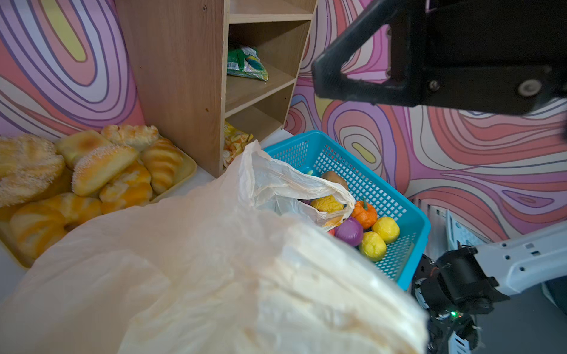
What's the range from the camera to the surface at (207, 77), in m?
The camera is 0.35 metres from the surface at (207, 77).
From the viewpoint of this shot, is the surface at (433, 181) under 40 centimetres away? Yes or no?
No.
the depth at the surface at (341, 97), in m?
About 0.10 metres from the camera.
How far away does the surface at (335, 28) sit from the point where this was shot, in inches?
That's 21 inches.
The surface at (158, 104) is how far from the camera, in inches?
The camera is 19 inches from the surface at (158, 104).
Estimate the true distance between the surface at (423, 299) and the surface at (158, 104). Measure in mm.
Approximately 688 millimetres.
